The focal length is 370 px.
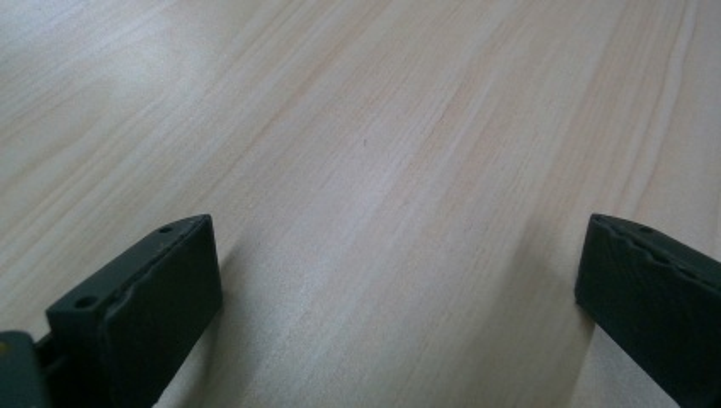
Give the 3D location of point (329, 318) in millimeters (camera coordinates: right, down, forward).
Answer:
(-8, 29, 95)

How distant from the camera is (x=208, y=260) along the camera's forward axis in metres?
0.082

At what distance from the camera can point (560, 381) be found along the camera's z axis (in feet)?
0.290

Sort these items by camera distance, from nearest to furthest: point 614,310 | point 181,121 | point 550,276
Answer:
point 614,310
point 550,276
point 181,121

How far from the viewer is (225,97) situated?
5.02 inches

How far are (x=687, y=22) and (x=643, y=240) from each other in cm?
13.1

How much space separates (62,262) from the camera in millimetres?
101

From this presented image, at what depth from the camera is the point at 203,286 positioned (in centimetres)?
8.0

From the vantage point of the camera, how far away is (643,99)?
0.127 metres

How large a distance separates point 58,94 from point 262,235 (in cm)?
9.3

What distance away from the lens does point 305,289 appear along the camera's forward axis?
0.098 metres

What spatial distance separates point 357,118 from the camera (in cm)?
12.4

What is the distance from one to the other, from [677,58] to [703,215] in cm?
6.6

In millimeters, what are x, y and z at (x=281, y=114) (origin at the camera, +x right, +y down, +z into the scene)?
(-27, -30, 124)

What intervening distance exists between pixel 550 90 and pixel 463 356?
0.096 meters

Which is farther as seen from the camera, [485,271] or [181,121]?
[181,121]

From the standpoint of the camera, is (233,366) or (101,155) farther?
(101,155)
